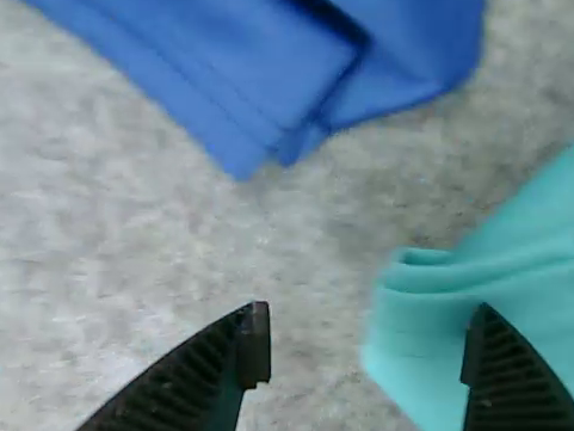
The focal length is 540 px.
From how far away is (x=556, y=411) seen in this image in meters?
0.09

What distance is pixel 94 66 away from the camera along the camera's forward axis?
141 mm

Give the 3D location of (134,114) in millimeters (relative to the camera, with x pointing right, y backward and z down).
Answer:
(-40, -144, -27)

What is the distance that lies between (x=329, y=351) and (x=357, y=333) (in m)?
0.01

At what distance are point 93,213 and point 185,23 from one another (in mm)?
59

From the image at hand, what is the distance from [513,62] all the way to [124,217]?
0.367 ft

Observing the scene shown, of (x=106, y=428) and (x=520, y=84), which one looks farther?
(x=520, y=84)

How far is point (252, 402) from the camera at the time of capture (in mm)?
170

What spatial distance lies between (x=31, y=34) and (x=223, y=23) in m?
0.05

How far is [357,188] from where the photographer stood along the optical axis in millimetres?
150

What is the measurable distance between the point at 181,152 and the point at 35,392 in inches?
3.54

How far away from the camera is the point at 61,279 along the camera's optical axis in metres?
0.16

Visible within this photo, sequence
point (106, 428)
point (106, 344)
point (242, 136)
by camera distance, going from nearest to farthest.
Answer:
point (106, 428) < point (242, 136) < point (106, 344)

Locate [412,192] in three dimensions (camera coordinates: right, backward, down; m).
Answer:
(0.035, -0.151, -0.006)

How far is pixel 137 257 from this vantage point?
15.6cm

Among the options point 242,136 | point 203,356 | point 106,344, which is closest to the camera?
point 203,356

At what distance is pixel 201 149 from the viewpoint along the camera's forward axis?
0.482 feet

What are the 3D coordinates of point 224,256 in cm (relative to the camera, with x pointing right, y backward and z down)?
(-1.8, -15.6, 1.2)

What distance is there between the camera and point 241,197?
0.15 metres

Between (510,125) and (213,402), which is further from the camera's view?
(510,125)

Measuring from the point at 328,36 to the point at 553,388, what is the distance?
86mm

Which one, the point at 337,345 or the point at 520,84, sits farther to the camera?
the point at 337,345

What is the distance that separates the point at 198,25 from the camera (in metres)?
0.13
